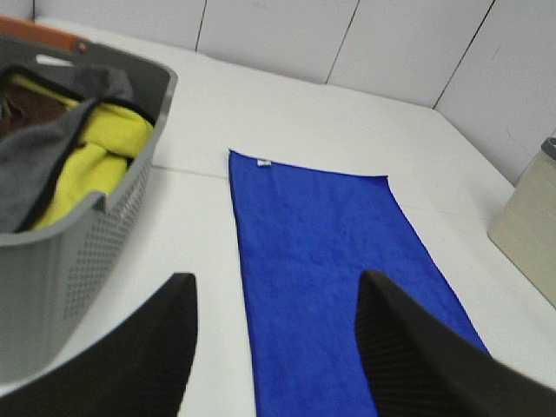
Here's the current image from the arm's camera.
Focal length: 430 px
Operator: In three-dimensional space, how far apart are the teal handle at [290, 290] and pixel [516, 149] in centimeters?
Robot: Not in frame
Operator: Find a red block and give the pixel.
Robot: Can't see any red block
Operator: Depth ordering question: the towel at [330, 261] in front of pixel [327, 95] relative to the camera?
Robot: Yes
